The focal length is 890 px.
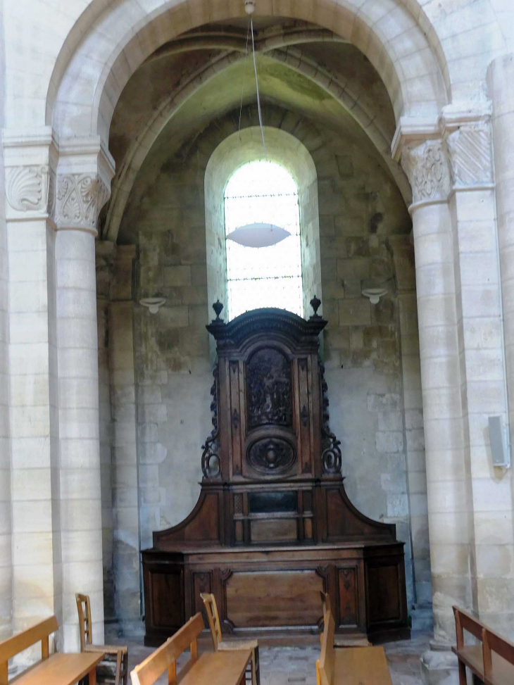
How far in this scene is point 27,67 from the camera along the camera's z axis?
8.20m

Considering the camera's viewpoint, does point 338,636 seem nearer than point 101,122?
No

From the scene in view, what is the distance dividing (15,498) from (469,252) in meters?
4.50

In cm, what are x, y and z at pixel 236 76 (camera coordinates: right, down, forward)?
(-29, -381, 1277)

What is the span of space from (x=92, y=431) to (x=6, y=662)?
8.49ft

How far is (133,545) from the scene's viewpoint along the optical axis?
12.4 meters

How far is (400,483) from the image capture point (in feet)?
40.8

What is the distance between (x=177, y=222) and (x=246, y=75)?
2.35m

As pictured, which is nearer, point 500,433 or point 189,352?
point 500,433

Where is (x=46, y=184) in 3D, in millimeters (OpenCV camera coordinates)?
(-1907, -1426, 8070)

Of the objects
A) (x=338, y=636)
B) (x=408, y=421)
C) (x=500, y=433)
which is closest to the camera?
(x=500, y=433)

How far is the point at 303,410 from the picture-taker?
1180 centimetres

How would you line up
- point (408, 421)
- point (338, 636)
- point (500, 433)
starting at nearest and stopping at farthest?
point (500, 433), point (338, 636), point (408, 421)

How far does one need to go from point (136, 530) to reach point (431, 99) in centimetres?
717

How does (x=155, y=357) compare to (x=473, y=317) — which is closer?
(x=473, y=317)

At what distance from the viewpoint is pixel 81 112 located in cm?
843

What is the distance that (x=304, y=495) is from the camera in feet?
38.2

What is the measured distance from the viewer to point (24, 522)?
25.2 feet

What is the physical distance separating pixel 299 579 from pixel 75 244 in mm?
4846

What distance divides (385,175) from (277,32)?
2908mm

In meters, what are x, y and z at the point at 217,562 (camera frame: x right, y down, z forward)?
(-0.48, 2.64, 10.70)

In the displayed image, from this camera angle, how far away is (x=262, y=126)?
13.7 metres

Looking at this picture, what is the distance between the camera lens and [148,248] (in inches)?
519
